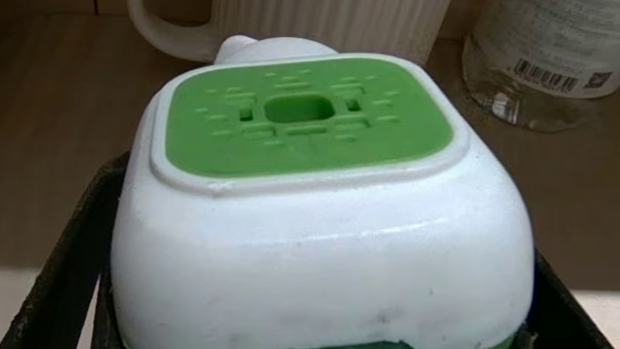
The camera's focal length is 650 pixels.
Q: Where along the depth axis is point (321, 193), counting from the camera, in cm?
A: 7.2
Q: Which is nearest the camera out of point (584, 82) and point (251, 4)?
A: point (251, 4)
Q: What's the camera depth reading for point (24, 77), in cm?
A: 30.0
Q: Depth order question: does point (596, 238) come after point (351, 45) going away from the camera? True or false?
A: true
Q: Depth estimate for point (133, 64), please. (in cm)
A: 31.3
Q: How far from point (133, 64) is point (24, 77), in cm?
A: 5.2
